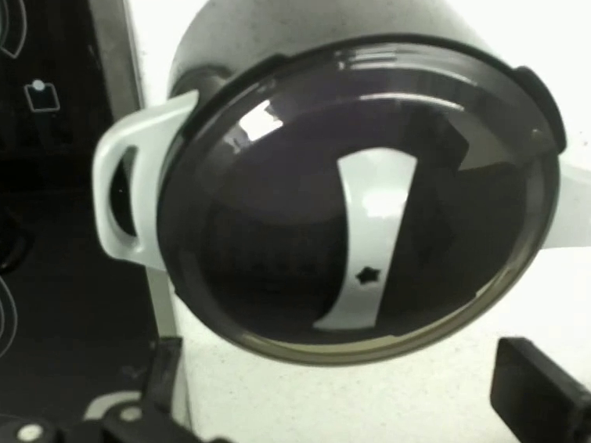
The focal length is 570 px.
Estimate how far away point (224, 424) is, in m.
0.41
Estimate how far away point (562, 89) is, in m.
0.23
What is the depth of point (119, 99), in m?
0.22
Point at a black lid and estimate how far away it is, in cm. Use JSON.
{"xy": [384, 130], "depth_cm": 13.6}
